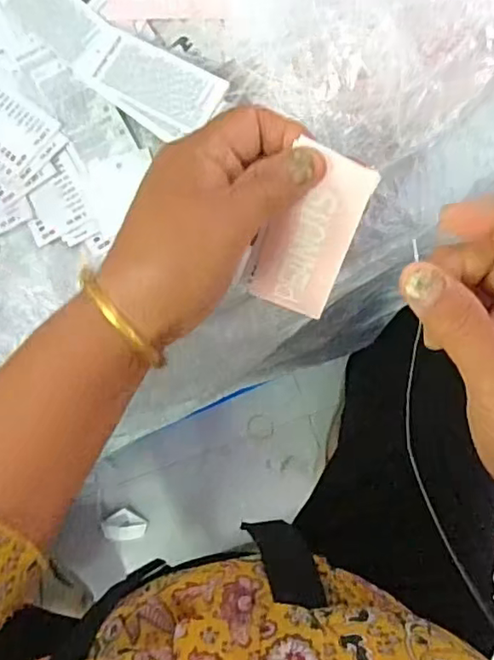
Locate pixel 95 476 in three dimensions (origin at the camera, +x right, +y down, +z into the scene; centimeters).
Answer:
(-21.8, 21.5, 87.3)

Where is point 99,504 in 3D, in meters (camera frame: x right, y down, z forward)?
(-0.212, 0.255, 0.868)

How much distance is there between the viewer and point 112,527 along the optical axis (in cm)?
86.4

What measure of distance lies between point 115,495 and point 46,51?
631 millimetres

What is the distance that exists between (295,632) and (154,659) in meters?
0.064

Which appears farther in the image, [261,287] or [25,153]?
[25,153]

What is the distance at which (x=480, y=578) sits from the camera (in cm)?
46.7

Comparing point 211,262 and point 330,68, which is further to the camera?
point 330,68

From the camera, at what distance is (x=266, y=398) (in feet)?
2.875

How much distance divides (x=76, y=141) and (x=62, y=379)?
0.190 m

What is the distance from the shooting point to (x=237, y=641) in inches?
10.58

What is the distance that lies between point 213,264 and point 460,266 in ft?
0.373

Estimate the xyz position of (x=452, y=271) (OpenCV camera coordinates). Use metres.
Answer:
(0.094, -0.026, 0.256)

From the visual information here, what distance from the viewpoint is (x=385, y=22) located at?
0.346m

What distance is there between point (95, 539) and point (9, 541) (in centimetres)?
64.5

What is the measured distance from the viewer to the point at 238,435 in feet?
2.851

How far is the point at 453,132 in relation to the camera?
365 millimetres

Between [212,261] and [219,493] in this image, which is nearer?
[212,261]

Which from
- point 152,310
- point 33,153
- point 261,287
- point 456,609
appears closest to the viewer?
point 152,310

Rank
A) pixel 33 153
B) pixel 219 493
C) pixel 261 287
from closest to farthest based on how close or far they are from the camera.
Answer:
pixel 261 287
pixel 33 153
pixel 219 493

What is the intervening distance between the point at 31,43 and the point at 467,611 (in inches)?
21.13

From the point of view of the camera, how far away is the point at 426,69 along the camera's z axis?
13.93 inches

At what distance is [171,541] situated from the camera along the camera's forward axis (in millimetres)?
853
